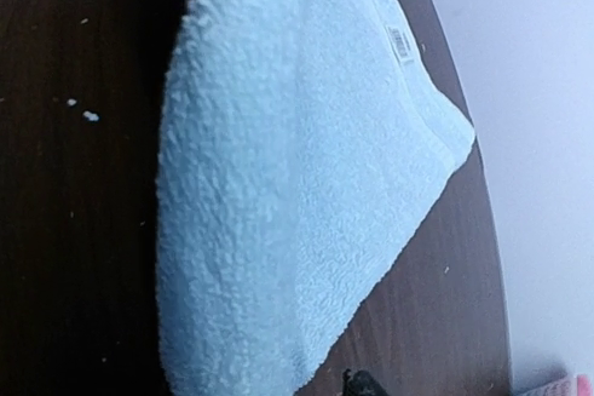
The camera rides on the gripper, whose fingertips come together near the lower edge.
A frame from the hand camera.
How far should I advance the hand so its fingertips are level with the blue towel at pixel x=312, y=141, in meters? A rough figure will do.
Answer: 0.10 meters more.
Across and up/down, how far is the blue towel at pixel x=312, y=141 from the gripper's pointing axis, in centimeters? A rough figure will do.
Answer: It's 2 centimeters to the right and 3 centimeters up.
